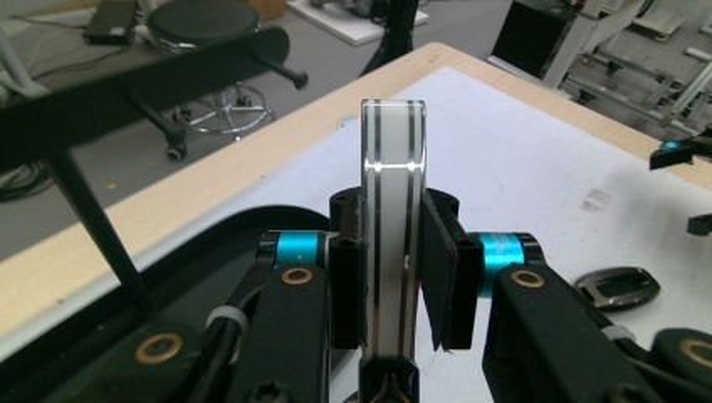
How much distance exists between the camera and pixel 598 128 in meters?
0.574

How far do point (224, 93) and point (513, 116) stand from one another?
3.461 feet

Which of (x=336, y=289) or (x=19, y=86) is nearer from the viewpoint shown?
(x=336, y=289)

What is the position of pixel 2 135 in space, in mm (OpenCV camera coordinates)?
(-130, -24, 133)

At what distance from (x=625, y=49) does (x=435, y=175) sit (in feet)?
9.241

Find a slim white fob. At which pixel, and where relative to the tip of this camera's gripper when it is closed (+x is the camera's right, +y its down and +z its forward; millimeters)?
(392, 244), offset (0, 3, -21)

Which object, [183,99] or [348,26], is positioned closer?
[183,99]

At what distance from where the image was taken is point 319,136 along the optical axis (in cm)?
48.0

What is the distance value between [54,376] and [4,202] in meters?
1.208

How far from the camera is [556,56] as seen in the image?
5.967ft

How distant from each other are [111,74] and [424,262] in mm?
148

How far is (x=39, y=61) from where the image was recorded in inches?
62.53

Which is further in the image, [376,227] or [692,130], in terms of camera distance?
[692,130]

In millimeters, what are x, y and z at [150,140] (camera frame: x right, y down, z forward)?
(-760, -227, 1338)

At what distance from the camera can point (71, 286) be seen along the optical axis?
30.5cm

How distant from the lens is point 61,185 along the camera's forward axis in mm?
168

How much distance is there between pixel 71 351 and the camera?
0.823 feet

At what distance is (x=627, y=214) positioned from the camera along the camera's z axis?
423mm
